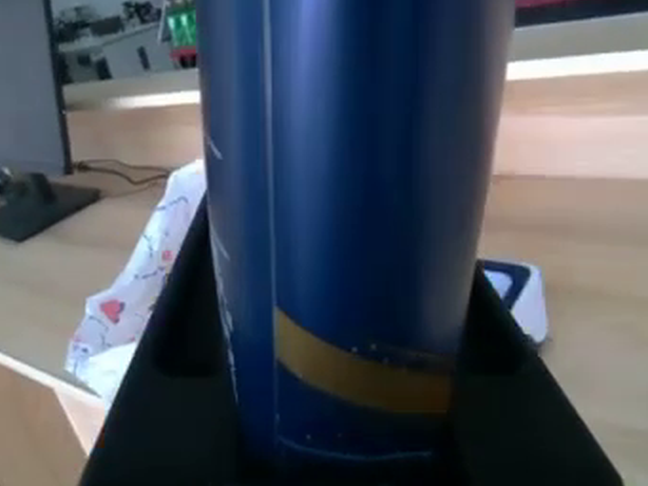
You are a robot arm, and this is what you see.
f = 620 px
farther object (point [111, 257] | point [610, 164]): point [111, 257]
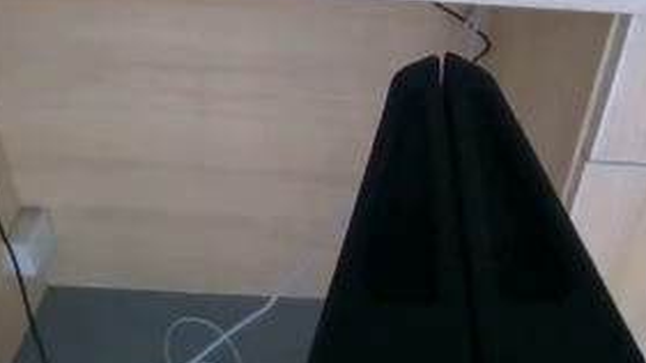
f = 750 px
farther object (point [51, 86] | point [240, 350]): point [240, 350]
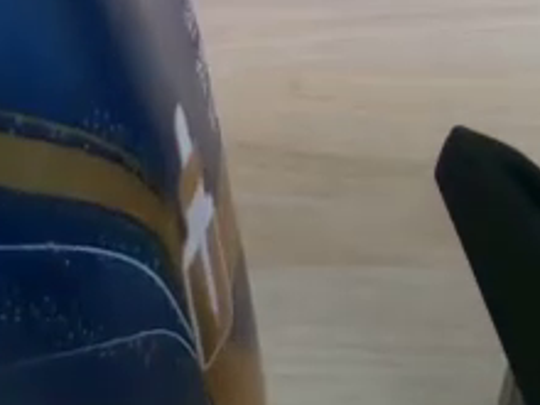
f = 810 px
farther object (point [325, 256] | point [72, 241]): point [325, 256]
